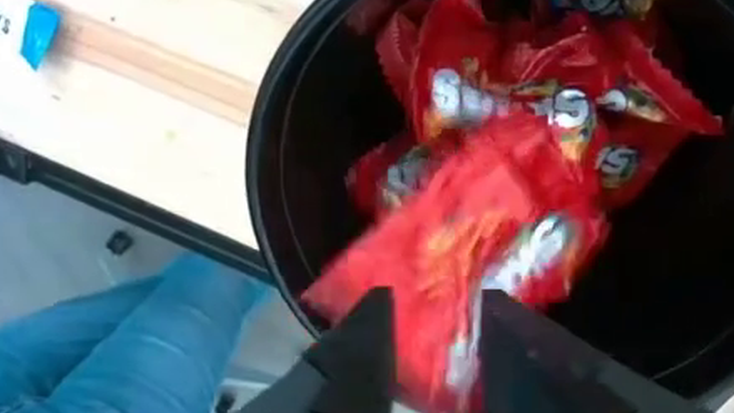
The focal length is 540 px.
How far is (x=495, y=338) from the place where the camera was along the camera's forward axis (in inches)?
3.65

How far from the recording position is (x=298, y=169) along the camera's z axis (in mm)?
164

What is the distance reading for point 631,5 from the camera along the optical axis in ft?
0.557

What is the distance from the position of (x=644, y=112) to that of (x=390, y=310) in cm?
10.8

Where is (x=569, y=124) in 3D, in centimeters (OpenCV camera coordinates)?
(5.4, -2.2, 14.2)

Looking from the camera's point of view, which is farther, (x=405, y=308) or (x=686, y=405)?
(x=405, y=308)

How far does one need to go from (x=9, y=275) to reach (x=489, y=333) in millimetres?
2119

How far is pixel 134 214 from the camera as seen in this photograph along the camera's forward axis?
33.8 cm

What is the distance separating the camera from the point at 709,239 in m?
0.164

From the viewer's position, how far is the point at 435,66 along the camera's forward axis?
0.148 meters

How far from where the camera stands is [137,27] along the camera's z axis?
0.900 feet

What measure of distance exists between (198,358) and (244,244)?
47.3 cm

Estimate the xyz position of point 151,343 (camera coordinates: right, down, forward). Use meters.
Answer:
(-0.270, 0.173, 0.695)

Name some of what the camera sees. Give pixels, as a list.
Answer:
- red packets (510, 221)

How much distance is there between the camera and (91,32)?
283 mm

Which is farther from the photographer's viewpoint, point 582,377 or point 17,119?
point 17,119

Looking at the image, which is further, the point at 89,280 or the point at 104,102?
the point at 89,280

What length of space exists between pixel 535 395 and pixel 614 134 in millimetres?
138
